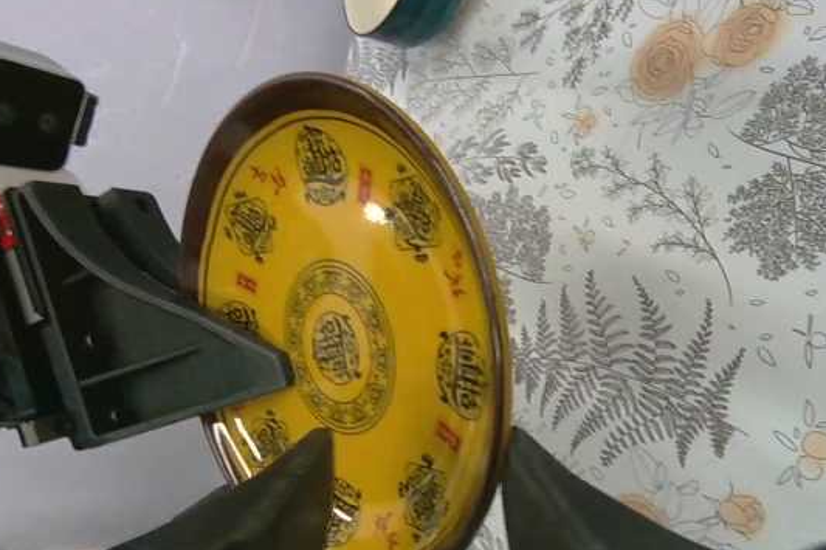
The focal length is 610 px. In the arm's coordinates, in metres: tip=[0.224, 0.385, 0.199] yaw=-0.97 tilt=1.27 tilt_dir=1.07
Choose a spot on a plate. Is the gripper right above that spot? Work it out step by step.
Plate: at (333, 239)
Where the gripper would land: (458, 442)
Gap right in the picture ≈ -0.033 m
Gap up in the picture ≈ 0.060 m
Picture right, in the arm's axes = (cos(yaw), sin(yaw)) = (cos(-0.97), sin(-0.97)) = (0.565, -0.825)
Picture up, in the arm's axes = (-sin(yaw), cos(yaw)) = (0.825, 0.565)
Move = gap right × picture right + gap up × picture up = -0.033 × (0.565, -0.825) + 0.060 × (0.825, 0.565) = (0.031, 0.061) m
Target = tip + move = (0.224, 0.385) + (0.031, 0.061) = (0.255, 0.446) m
Distance to move = √(0.031² + 0.061²) = 0.068 m
Lined up (within 0.02 m)? 0.068 ≥ 0.02, so no
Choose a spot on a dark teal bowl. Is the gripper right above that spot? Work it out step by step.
Dark teal bowl: at (426, 8)
Where the gripper would land: (458, 442)
Gap right in the picture ≈ -0.176 m
Gap up in the picture ≈ 0.294 m
Picture right, in the arm's axes = (cos(yaw), sin(yaw)) = (cos(-0.97), sin(-0.97)) = (0.565, -0.825)
Picture up, in the arm's axes = (-sin(yaw), cos(yaw)) = (0.825, 0.565)
Move = gap right × picture right + gap up × picture up = -0.176 × (0.565, -0.825) + 0.294 × (0.825, 0.565) = (0.143, 0.311) m
Target = tip + move = (0.224, 0.385) + (0.143, 0.311) = (0.367, 0.696) m
Distance to move = √(0.143² + 0.311²) = 0.342 m
Lined up (within 0.02 m)? 0.342 ≥ 0.02, so no
